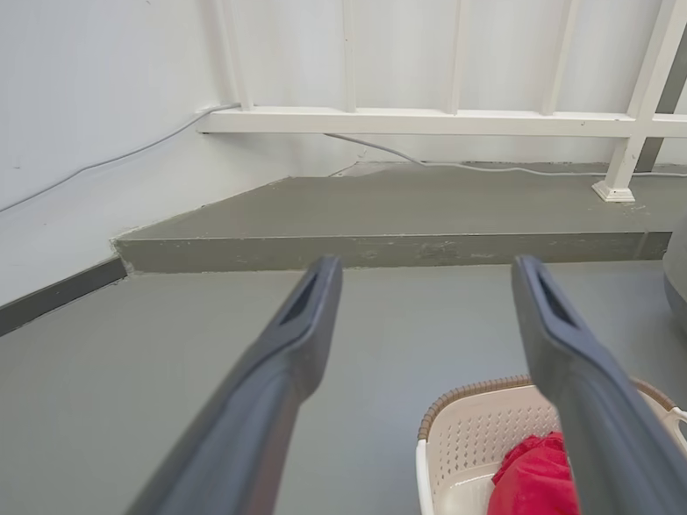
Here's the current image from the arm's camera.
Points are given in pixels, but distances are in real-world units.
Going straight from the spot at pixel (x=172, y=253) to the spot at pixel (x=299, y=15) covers 20.3 inches.
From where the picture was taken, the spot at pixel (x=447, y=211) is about 33.7 inches away.
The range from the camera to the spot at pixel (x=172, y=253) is 32.8 inches.
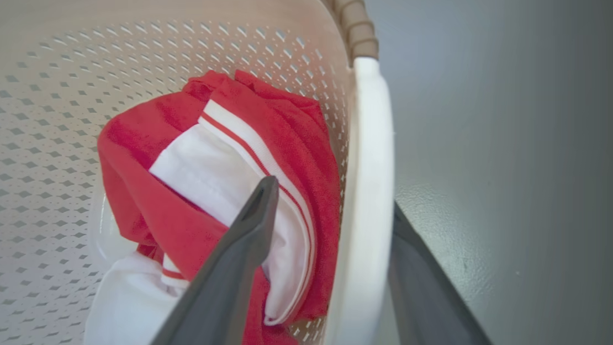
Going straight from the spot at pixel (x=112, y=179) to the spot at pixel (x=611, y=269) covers 14.0 inches.
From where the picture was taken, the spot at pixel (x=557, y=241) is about 7.4 inches away.
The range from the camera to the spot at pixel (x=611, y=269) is 6.8 inches.
